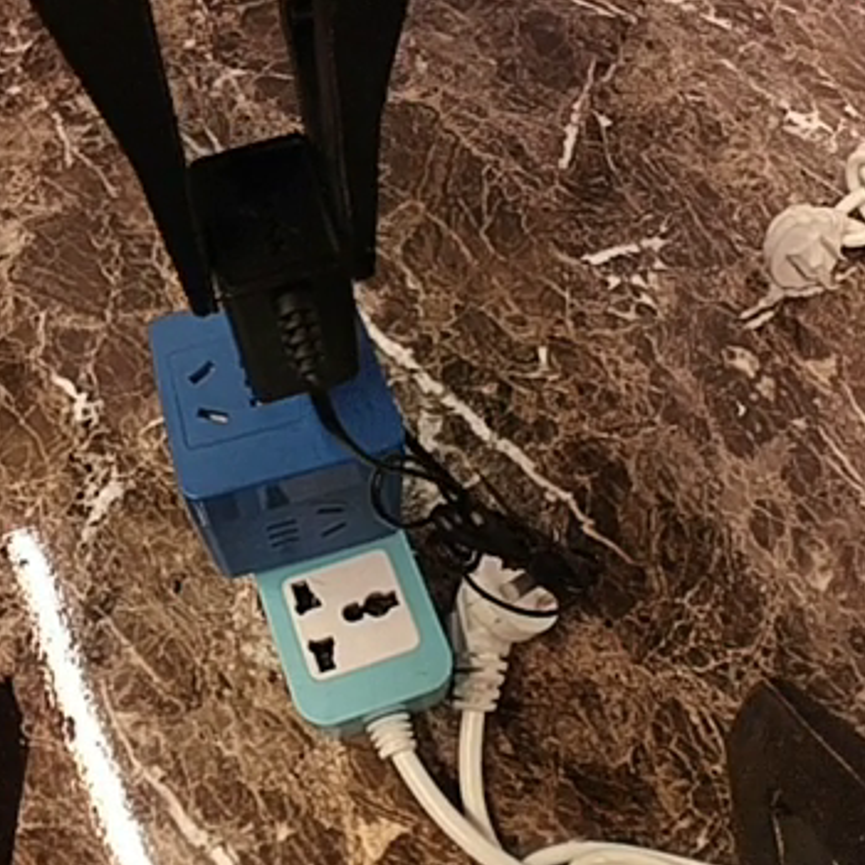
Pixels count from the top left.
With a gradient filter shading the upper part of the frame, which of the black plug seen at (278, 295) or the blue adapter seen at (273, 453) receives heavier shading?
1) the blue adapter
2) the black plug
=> 2)
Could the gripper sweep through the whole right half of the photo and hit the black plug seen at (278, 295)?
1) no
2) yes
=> 1)
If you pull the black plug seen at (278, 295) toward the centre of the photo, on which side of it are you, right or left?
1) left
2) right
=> 2)
